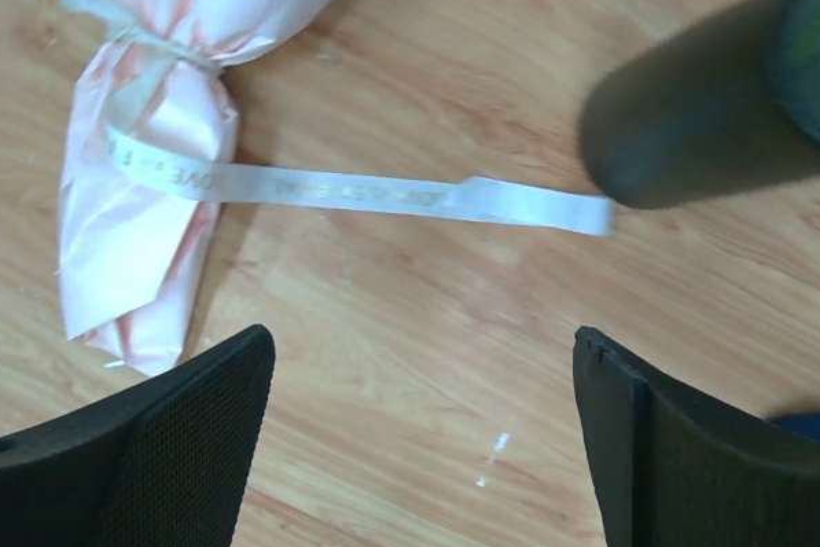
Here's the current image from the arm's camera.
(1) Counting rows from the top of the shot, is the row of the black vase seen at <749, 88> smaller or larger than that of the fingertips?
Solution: Smaller.
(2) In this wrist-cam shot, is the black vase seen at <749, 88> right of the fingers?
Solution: Yes.
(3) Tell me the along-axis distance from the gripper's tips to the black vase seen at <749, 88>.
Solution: About 9.9 centimetres.
